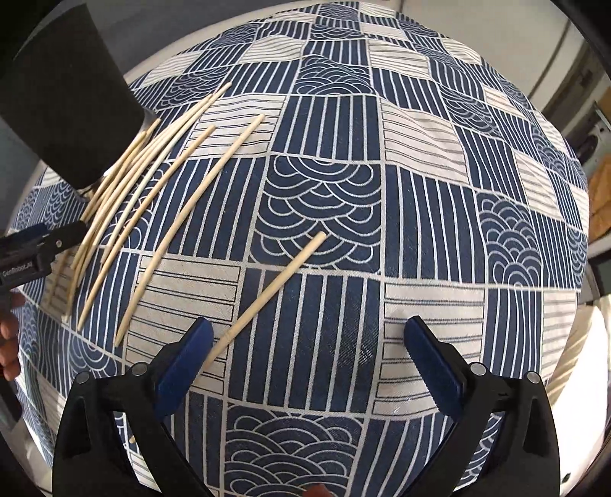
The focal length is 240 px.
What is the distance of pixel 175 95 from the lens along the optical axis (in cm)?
17.9

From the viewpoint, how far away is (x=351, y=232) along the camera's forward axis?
5.00 inches

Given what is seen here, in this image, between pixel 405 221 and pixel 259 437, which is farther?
pixel 405 221

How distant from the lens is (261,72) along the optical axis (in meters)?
0.180

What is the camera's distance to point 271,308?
116mm

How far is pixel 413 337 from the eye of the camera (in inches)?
3.85

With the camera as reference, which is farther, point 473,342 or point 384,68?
point 384,68

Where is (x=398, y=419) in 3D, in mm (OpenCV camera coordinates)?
(50, 88, 96)

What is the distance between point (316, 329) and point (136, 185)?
0.551 ft

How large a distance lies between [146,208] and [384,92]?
8.61 inches

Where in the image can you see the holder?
(65, 96)

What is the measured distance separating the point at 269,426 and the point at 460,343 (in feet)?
0.374

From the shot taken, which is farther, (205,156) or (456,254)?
(205,156)

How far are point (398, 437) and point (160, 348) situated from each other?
0.144 metres

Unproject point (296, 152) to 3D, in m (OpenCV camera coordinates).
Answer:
(-0.005, -0.067, 0.145)

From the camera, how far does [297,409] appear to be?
101mm

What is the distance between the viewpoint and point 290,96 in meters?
0.165

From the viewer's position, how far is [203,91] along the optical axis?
176 mm
